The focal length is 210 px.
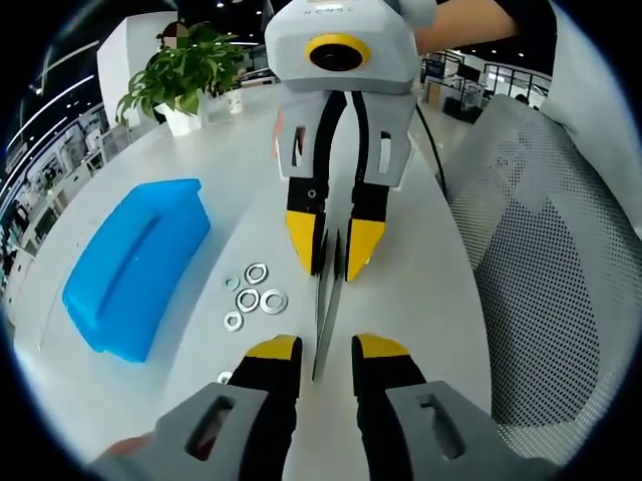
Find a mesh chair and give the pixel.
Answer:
(542, 251)

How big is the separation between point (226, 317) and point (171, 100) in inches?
21.83

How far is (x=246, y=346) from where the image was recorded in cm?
12.0

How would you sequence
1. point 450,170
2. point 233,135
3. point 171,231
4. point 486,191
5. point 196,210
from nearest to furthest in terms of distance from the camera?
point 171,231, point 196,210, point 486,191, point 450,170, point 233,135

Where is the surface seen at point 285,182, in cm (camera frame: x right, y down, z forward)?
(-4.7, -7.1, 24.4)

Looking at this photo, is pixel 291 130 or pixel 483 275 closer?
pixel 291 130

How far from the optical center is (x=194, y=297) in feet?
0.469

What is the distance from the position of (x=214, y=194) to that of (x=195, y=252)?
0.094 m

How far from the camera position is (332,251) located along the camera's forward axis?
0.173 meters

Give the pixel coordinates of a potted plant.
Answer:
(186, 71)

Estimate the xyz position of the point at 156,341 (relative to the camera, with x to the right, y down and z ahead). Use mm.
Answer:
(-132, 78, 113)

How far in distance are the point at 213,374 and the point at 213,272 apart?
0.280 ft

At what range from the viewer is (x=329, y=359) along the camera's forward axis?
116 millimetres

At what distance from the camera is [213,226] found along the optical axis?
0.647 feet

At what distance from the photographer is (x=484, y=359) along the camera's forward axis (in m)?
0.101

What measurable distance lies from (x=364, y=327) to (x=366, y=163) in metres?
0.102

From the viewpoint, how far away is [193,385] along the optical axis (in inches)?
3.79

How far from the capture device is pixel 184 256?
0.518ft

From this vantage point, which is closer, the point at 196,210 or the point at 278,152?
the point at 278,152
